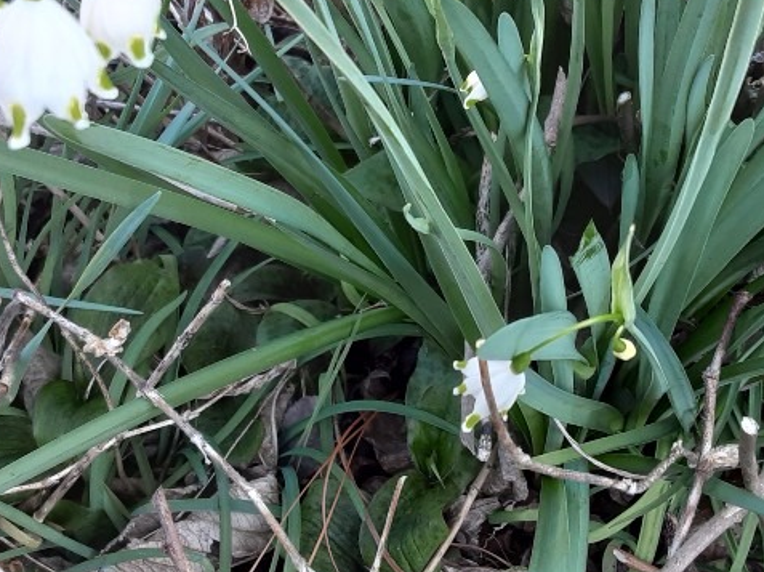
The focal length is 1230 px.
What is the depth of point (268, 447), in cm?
32.2
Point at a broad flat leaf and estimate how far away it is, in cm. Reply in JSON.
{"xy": [439, 404], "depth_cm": 31.0}
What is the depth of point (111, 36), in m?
0.193
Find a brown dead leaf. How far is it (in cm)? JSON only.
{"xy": [193, 542], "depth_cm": 30.8}
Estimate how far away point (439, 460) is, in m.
0.301
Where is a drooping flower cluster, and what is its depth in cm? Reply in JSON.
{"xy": [34, 26], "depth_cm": 18.0}
